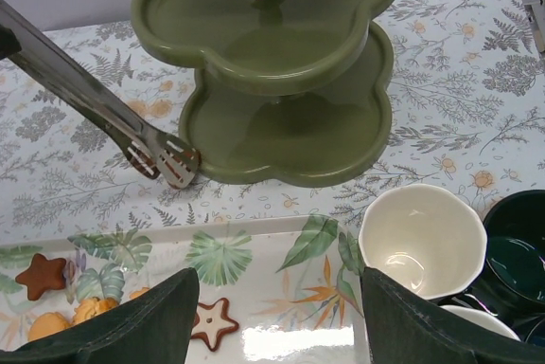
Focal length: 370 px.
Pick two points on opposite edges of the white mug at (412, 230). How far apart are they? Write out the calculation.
True span ≈ 8.3 cm
Endpoints: (369, 205), (481, 271)
Span in pixels = √((481 − 369)² + (271 − 205)²) = 130 px
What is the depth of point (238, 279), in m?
0.37
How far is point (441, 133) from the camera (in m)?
0.40
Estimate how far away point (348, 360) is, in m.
0.33
